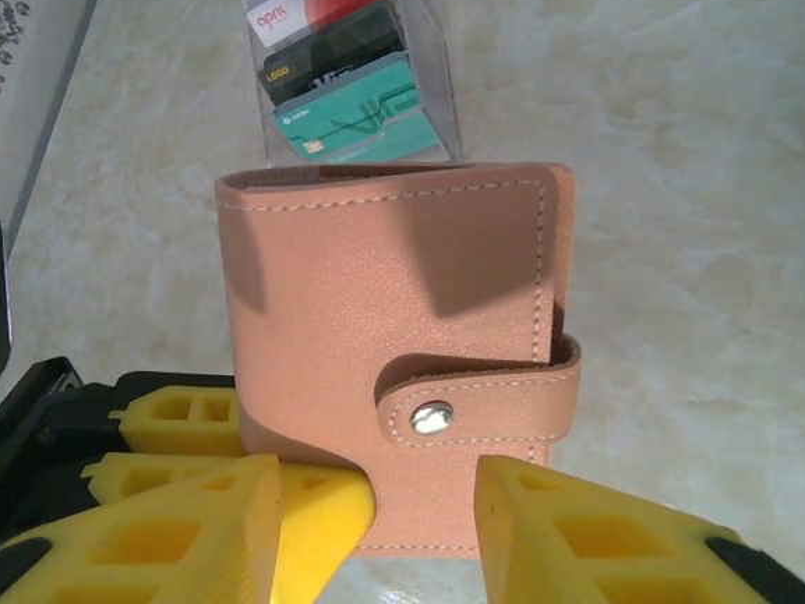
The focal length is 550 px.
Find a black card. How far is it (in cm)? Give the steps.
Position in the image: (332, 57)
Opposite edges: (320, 31), (339, 75)
Size in pixels = sqrt((339 - 320)^2 + (75 - 31)^2) = 48 px
Physical size: about 2.6 cm
Depth = focal length * physical size / size in pixels = 550 * 2.6 / 48 = 29.8 cm
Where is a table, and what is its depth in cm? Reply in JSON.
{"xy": [682, 102], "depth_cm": 25.9}
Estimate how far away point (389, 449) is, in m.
0.129
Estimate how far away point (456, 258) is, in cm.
10.7
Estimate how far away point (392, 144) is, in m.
0.317
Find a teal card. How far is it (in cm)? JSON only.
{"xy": [353, 123], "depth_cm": 31.2}
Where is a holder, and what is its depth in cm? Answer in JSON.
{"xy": [391, 297], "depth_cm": 11.1}
